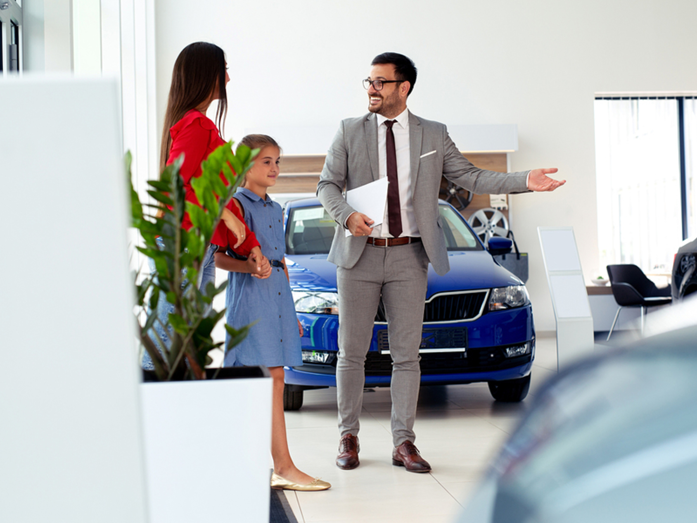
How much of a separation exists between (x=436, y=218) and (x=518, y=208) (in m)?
5.52

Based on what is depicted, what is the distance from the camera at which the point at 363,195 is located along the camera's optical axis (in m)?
2.69

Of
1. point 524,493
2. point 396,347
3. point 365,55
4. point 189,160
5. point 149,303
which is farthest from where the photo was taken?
point 365,55

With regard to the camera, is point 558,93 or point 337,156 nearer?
point 337,156

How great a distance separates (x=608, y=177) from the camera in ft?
27.2

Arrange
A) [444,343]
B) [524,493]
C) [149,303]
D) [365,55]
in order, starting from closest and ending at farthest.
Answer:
[524,493], [149,303], [444,343], [365,55]

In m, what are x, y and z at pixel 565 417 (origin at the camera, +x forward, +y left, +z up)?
(0.59, -0.18, -0.13)

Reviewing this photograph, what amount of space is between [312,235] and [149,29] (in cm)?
438

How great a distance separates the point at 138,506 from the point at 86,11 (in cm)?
456

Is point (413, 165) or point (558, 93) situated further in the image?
point (558, 93)

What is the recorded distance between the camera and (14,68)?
117 inches

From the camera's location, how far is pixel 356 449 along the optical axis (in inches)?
108

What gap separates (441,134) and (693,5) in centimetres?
704

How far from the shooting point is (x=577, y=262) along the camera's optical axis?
4.74 meters

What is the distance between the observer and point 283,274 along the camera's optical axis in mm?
2390

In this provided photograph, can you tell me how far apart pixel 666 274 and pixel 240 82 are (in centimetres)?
540

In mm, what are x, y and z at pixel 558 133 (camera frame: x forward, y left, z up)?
(8091, -2445, 1491)

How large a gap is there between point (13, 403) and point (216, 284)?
557 centimetres

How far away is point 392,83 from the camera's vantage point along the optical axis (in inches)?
110

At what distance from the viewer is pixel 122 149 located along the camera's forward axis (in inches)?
25.6

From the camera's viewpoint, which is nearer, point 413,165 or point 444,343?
point 413,165

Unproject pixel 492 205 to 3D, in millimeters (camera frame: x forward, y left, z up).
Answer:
(7897, -1640, 631)

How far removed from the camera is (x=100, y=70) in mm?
4550
